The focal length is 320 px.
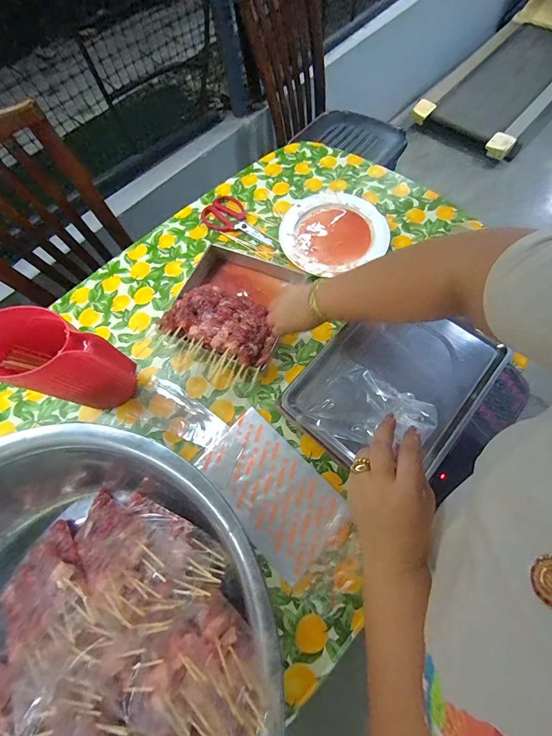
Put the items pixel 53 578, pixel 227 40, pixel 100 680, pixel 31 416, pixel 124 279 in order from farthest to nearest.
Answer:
1. pixel 227 40
2. pixel 124 279
3. pixel 31 416
4. pixel 53 578
5. pixel 100 680

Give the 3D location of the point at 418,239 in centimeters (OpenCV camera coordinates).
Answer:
(33.8, -30.5, 71.7)

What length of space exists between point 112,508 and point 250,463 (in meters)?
0.235

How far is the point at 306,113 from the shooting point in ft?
4.290

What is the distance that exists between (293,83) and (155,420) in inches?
54.62

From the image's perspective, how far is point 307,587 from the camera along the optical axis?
0.512 m

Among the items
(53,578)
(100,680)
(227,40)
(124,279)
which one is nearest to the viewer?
(100,680)

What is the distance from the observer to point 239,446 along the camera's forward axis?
586 millimetres

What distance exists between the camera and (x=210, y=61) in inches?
41.94

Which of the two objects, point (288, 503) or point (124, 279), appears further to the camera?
point (124, 279)

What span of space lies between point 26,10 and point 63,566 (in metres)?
1.225

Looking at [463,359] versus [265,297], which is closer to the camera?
[463,359]

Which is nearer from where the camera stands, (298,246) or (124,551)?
(124,551)

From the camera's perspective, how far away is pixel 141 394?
2.139ft

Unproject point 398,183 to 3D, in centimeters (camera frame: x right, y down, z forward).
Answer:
(31.7, -47.5, 77.3)

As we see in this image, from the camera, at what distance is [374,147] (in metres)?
1.241

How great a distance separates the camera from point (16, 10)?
2.435 ft

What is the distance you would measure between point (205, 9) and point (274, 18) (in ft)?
0.800

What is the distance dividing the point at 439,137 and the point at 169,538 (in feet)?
7.703

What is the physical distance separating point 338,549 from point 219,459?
0.243 meters

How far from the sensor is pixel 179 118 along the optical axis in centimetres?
117.1

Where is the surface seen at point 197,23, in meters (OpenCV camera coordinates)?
(-0.253, -1.118, 0.969)

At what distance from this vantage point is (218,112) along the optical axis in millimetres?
1190
